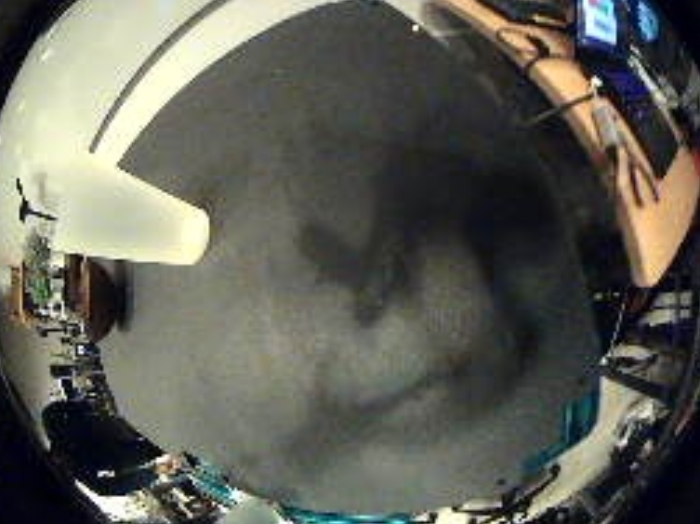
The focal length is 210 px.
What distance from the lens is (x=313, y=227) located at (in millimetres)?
200

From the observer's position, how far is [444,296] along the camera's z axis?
0.163 m

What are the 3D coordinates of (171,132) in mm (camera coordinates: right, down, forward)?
(-404, -273, 322)

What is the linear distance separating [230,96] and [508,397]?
560mm

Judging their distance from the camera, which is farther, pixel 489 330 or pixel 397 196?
pixel 397 196

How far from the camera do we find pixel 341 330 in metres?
0.182

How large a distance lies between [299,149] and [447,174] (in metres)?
0.162

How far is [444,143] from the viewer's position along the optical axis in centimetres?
17.5

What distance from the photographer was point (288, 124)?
225 millimetres

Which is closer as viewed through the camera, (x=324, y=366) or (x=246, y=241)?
(x=324, y=366)

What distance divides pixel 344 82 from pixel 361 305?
0.269m

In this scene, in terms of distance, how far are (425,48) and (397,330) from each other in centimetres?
35.4

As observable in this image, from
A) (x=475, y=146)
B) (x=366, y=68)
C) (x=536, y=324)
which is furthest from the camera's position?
(x=366, y=68)

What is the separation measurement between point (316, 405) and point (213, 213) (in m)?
0.252

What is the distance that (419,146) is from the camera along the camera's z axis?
0.596ft

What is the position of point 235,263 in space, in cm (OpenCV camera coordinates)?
(-12.8, 0.4, 22.1)

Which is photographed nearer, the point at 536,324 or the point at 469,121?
the point at 536,324

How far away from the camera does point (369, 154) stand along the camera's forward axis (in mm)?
194

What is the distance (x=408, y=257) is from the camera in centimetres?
17.5

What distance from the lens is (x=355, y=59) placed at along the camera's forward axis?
21.4cm

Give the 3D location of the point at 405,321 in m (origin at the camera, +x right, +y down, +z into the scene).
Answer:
(0.045, 0.050, 0.169)

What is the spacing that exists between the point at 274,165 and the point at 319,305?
0.165m

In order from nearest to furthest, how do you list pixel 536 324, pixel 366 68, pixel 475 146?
pixel 536 324 → pixel 475 146 → pixel 366 68
